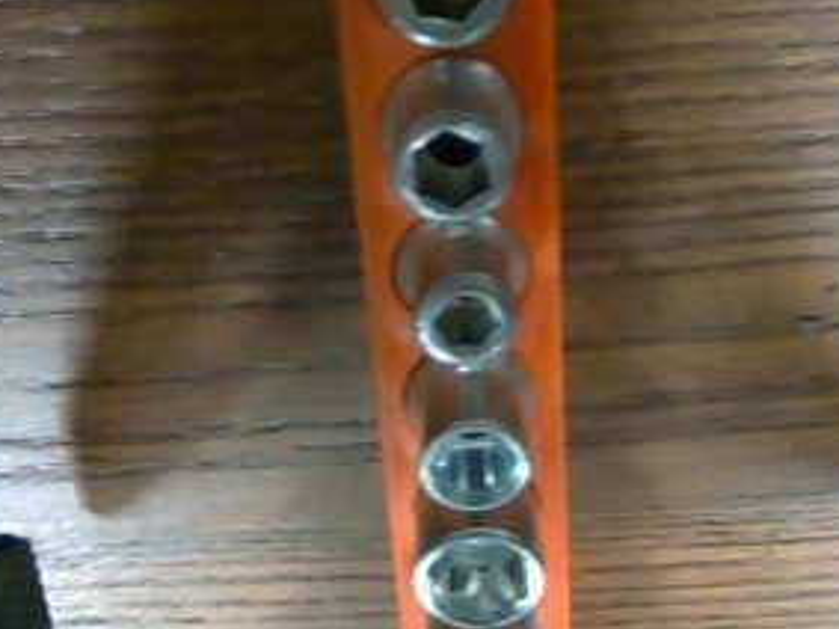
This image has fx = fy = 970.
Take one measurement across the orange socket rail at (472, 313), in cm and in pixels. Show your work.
Actual span ≈ 1.6 cm
Edges: (369, 316), (561, 311)
Span in the image = √((561 − 369)² + (316 − 311)²) = 192 px
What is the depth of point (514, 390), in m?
0.079
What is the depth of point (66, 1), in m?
0.082
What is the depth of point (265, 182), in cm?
8.9
